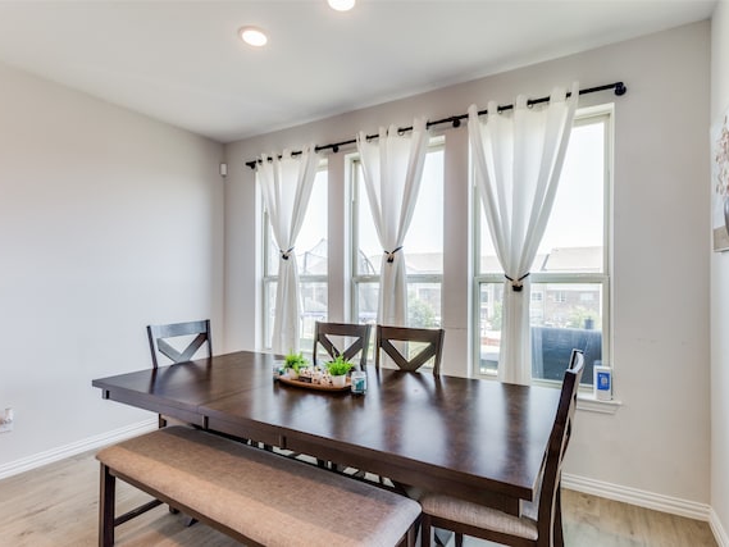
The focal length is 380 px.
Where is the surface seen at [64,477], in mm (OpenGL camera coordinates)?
(-1982, -1350, -2581)

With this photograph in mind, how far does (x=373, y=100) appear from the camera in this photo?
312cm

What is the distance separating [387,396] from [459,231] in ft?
4.87

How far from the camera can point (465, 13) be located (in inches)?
81.3

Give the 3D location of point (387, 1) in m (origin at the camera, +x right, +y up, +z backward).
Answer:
(0.12, 1.42, -1.99)

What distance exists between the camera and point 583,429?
91.8 inches

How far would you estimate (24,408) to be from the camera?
2692 mm

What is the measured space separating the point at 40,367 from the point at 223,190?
2232mm

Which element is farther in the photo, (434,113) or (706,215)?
(434,113)

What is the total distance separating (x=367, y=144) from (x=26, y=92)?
243 centimetres

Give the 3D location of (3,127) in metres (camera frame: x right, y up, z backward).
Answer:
(-2.42, 0.98, -2.63)

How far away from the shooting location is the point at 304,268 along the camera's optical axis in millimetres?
3718

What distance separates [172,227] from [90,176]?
763 millimetres

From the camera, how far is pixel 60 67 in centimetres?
266

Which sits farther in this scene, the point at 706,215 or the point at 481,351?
the point at 481,351

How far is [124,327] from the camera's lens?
10.7 ft

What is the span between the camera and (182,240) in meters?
3.76

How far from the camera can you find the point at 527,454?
1149 millimetres

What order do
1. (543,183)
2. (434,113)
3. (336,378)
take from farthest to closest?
(434,113)
(543,183)
(336,378)

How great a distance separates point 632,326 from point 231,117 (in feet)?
11.5

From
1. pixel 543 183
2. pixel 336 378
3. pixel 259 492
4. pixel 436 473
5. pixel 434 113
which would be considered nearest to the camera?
pixel 436 473

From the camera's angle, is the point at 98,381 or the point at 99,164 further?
the point at 99,164

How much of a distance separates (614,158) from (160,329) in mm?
3056
